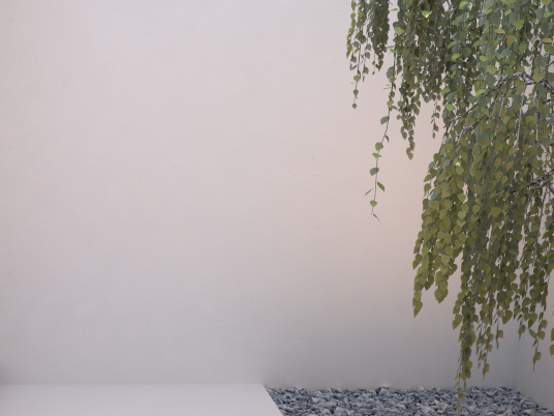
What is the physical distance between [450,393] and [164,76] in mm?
2305

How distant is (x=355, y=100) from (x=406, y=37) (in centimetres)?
222

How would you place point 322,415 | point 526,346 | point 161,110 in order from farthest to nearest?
point 526,346
point 161,110
point 322,415

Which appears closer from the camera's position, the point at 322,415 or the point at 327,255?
the point at 322,415

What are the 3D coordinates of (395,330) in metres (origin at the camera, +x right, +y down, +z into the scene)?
(0.67, 0.69, 4.82)

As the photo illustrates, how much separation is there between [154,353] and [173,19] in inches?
66.1

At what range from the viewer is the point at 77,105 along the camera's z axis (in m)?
4.47

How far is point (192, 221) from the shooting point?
4.59 meters

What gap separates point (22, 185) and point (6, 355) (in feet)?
2.67

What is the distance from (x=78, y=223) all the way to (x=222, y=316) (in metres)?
0.85

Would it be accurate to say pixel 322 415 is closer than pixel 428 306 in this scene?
Yes

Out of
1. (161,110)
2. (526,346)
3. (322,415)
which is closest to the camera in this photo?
(322,415)

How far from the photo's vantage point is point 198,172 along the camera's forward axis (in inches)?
181

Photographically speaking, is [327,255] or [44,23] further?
[327,255]

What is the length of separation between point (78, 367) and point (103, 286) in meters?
0.42

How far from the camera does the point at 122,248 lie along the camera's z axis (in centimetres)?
454

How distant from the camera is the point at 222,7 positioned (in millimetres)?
4557

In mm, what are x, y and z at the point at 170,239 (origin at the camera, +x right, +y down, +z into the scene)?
(-516, 161, 4581)

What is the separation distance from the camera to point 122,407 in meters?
4.17

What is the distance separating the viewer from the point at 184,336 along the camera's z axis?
15.2 ft

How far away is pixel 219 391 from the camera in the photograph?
4516 millimetres

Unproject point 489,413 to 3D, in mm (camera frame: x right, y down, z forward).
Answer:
(1111, 1064, 4362)

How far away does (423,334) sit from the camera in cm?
485
